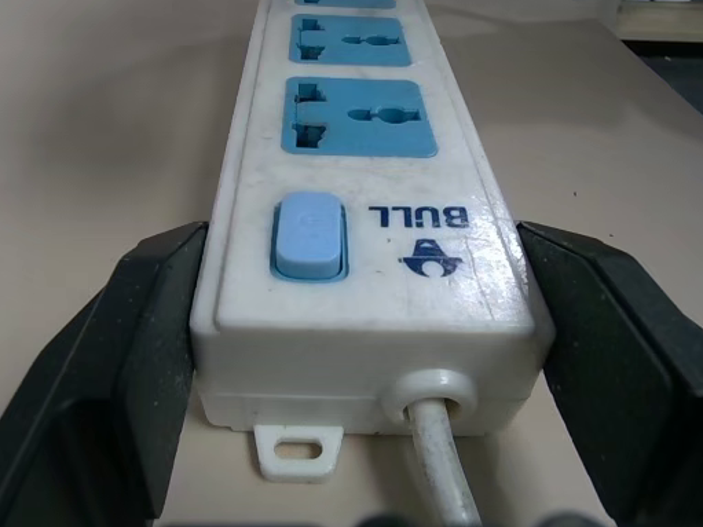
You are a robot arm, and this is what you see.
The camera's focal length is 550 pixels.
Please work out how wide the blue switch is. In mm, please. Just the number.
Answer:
13
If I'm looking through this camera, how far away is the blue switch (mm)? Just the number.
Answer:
90
